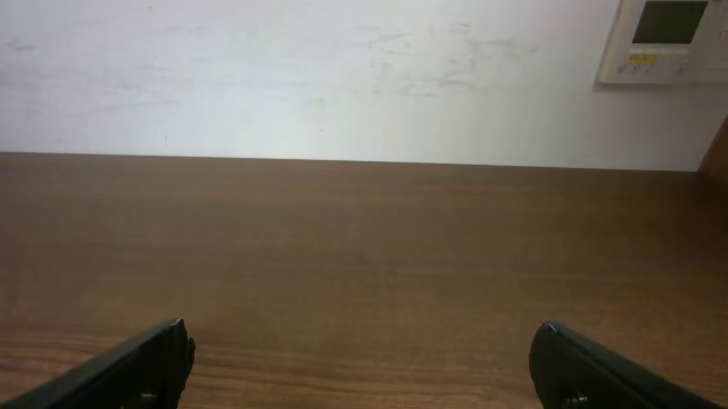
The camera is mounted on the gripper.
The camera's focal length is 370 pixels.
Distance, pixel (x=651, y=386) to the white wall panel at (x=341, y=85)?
55.8 cm.
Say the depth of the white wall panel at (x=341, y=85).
57.1 cm.
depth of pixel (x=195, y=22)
53.4 cm.
